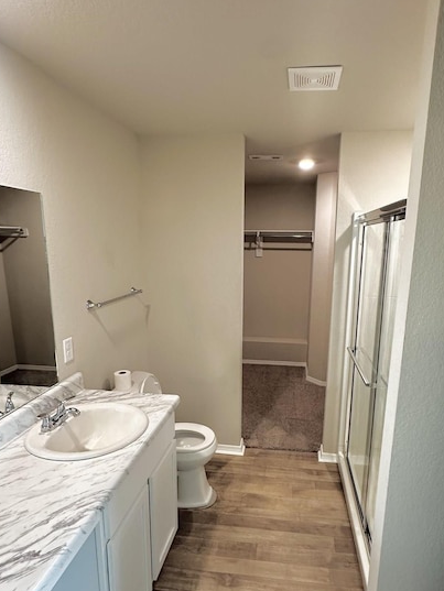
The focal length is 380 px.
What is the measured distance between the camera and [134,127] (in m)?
2.61

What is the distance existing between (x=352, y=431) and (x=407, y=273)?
69.0 inches

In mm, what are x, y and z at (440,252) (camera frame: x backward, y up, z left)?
(-1080, 121, -639)

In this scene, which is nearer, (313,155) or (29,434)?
(29,434)

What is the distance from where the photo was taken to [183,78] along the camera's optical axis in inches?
72.7

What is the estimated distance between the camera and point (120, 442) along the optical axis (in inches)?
58.0

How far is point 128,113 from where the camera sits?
7.74ft

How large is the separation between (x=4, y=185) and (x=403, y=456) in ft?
5.85

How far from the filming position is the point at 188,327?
2899 millimetres

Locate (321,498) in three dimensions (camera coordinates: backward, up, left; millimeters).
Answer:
(-2393, -1341, -660)

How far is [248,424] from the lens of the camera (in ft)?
11.2

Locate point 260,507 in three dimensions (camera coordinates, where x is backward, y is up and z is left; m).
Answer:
(-2.31, -1.35, -0.25)

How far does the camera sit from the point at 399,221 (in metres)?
1.77

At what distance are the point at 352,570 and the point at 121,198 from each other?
8.28ft

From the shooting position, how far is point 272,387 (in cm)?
430

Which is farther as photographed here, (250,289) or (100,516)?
(250,289)

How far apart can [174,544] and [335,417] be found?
140cm

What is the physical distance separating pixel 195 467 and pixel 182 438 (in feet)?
0.98

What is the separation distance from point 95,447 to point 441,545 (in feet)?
4.73

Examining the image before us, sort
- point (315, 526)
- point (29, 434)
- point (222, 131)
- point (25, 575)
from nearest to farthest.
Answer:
point (25, 575) → point (29, 434) → point (315, 526) → point (222, 131)

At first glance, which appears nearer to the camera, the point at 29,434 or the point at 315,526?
the point at 29,434

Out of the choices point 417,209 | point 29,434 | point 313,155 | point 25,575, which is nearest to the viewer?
point 25,575

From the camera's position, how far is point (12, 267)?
166 cm
